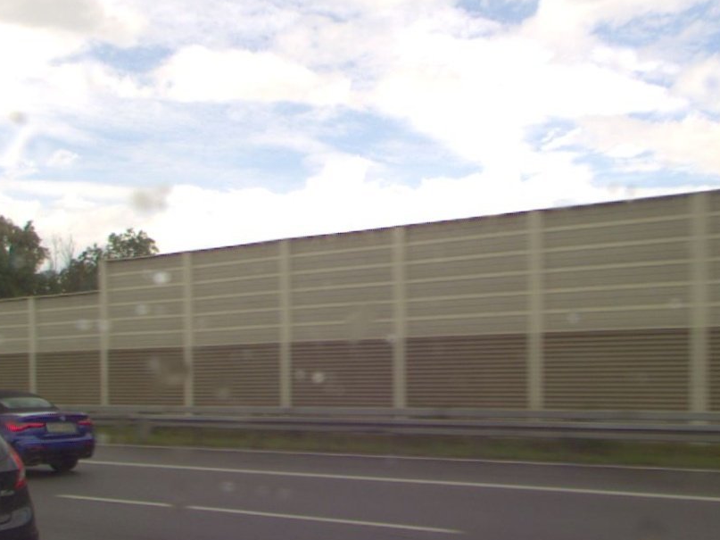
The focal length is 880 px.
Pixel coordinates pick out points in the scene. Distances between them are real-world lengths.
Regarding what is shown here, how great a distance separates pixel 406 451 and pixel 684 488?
8.36 metres

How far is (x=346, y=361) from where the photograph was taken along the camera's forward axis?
25.3m

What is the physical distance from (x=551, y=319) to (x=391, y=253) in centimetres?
509

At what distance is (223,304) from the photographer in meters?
28.2

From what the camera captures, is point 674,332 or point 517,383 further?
point 517,383

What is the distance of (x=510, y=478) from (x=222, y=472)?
481cm

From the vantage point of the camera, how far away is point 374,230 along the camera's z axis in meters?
25.3

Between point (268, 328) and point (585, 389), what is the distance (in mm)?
10259

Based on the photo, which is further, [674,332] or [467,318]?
[467,318]

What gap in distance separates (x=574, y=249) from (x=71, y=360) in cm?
1891

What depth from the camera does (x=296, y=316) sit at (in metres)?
26.6

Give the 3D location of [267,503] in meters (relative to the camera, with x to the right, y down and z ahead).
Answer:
(-1.15, 2.79, 10.65)

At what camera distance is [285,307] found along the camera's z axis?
87.4 ft

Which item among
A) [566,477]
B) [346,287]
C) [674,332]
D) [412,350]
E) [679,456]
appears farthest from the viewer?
[346,287]

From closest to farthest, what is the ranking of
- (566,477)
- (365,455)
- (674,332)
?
(566,477), (365,455), (674,332)

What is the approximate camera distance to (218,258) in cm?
2847

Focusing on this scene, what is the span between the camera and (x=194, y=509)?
1018cm

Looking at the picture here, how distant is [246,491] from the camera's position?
39.4 ft

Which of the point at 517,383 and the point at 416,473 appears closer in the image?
the point at 416,473

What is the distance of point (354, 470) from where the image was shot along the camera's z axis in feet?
48.2

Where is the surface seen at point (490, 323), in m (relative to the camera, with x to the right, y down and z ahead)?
(3.45, 1.38, 23.16)

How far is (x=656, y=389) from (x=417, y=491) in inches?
418

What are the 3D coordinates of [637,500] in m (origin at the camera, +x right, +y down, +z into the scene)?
(3.54, 2.81, 10.90)
